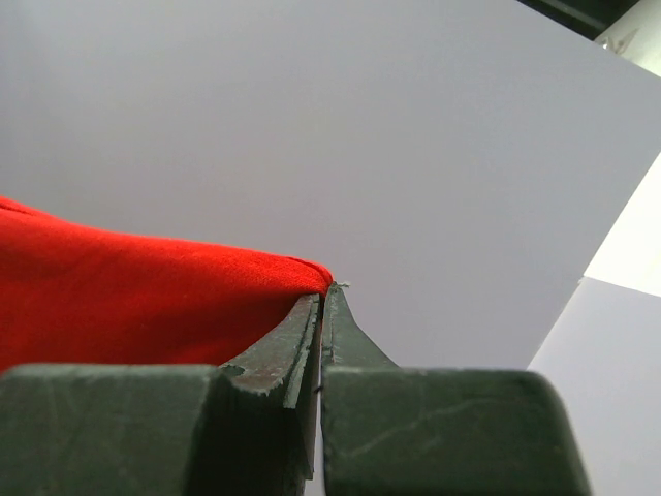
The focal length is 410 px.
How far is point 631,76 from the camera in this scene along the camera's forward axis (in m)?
0.649

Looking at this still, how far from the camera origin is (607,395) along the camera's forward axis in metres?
0.537

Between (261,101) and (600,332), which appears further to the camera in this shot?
(261,101)

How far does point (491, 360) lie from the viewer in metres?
0.677

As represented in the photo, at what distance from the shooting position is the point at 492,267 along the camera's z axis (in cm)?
67.2

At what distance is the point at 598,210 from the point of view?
25.80 inches

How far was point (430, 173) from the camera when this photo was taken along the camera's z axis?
0.677 meters

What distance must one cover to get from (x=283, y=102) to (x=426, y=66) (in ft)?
0.809

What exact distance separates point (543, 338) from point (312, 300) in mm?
656

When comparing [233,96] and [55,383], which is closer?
[55,383]

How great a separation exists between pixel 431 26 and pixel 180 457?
0.765 m

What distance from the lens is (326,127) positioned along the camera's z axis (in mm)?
687

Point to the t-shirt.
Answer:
(134, 295)

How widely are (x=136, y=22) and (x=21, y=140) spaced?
0.973 feet

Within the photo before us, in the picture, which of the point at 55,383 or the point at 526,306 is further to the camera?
the point at 526,306

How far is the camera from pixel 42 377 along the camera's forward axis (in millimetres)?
34

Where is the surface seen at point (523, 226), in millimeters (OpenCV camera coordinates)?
(304, -32, 666)

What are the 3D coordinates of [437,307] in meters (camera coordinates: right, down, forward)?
(0.166, 0.103, 0.683)
